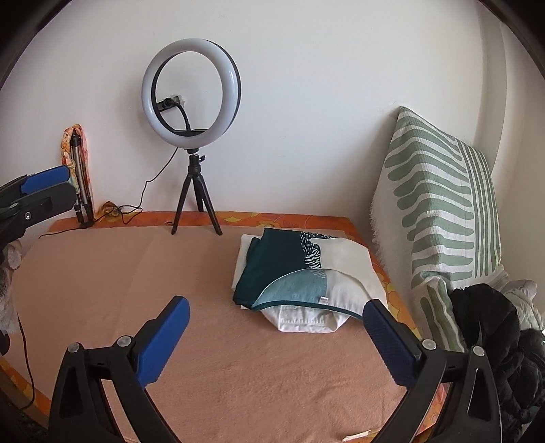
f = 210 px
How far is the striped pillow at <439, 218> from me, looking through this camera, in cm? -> 35.2cm
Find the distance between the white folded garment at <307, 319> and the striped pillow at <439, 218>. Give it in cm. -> 35.1cm
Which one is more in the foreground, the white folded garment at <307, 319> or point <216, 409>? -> Point <216, 409>
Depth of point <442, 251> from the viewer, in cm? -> 34.3cm
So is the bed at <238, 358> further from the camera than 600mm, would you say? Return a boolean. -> False
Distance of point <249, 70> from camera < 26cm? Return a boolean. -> False
